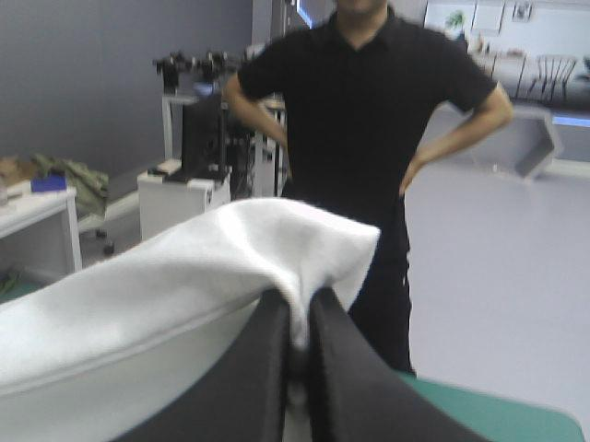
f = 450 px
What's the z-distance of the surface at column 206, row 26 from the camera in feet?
15.2
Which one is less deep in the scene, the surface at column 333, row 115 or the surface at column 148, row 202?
surface at column 333, row 115
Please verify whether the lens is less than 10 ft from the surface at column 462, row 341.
yes
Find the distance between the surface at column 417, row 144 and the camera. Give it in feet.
3.9
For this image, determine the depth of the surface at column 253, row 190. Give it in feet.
10.6
